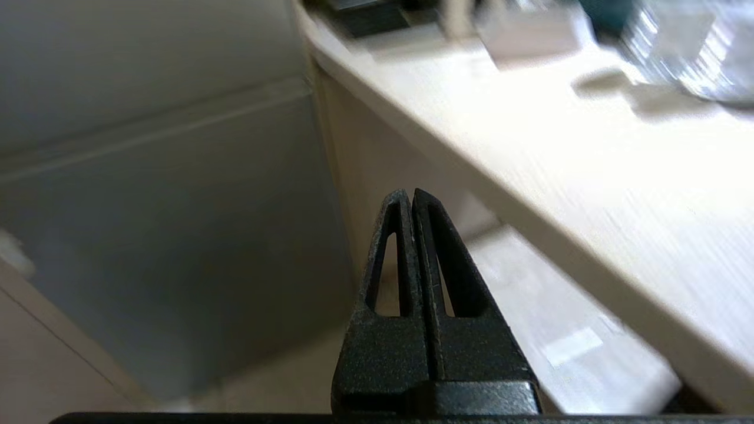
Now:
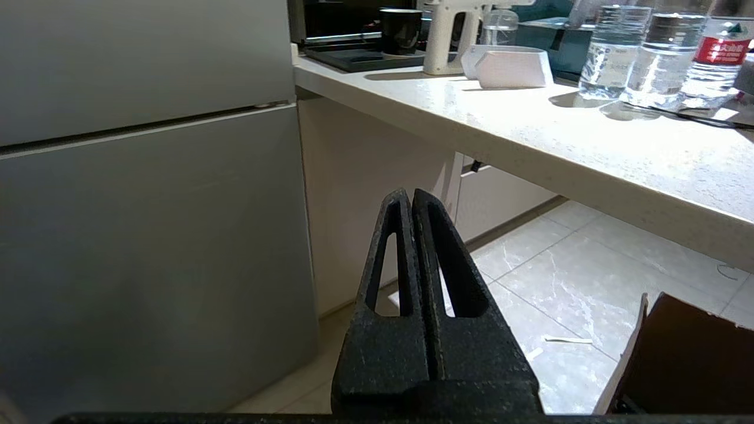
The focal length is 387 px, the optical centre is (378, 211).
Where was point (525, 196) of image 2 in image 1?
hidden
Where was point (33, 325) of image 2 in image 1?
[92, 284]
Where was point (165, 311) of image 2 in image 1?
[199, 274]
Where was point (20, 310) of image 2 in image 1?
[79, 272]
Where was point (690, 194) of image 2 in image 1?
[647, 267]
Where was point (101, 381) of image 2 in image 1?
[154, 327]
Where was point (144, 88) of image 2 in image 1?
[142, 80]
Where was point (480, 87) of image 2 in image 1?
[491, 60]
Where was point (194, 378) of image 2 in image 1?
[235, 329]
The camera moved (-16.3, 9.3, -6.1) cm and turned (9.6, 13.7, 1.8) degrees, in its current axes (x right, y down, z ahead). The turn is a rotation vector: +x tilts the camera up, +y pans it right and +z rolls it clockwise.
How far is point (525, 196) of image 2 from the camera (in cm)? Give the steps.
Match in image 1: hidden, so can't triangulate
Depth by eye ≈ 171.7 cm
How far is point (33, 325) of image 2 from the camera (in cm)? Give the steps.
Match in image 1: (92, 284)
Lens distortion: small
With the camera's turn undone = (92, 284) rotated by (-9.6, -13.7, -1.8) degrees = (-107, 398)
Shift in x = -107 - 33 = -140 px
Pixels from centre = -107 - 378 = -485 px
Depth = (focal length × move right - pixels from centre × move ahead) / shift = (387 × (-16.3) - (-485) × (-6.1)) / (-140) = (-6308.1 - 2958.5) / (-140) = -9266.6 / (-140) = 66.2 cm
